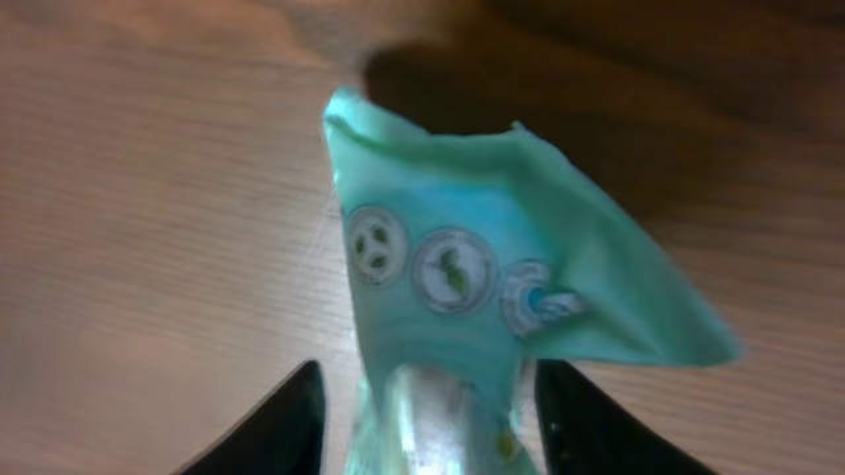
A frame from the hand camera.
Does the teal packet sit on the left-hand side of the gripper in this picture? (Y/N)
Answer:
N
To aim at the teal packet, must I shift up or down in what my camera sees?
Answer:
up
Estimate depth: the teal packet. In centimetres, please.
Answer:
8.0
